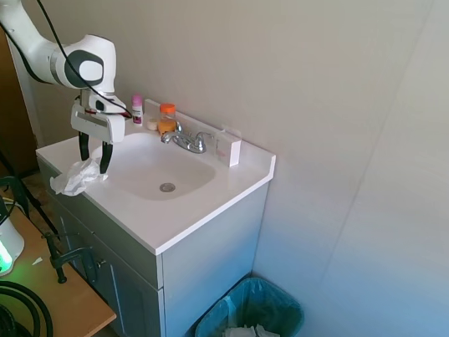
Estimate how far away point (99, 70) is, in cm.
79.3
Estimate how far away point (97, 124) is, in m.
0.877
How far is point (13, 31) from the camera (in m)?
0.711
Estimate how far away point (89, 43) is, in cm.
78.4
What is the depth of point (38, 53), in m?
0.763
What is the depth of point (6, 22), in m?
0.689
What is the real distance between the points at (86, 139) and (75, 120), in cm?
5.9
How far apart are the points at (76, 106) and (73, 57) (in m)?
0.208
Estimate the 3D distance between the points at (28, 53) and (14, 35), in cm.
4.9
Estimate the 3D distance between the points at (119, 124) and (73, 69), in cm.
17.1
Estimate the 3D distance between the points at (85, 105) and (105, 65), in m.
0.115
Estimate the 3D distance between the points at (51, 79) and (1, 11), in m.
0.162
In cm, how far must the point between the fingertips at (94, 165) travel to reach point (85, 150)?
5.5
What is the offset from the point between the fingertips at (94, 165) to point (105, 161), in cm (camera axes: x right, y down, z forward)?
4.3, -0.9, -3.9
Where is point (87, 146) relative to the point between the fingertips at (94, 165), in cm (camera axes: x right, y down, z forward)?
-2.4, -5.7, 0.7
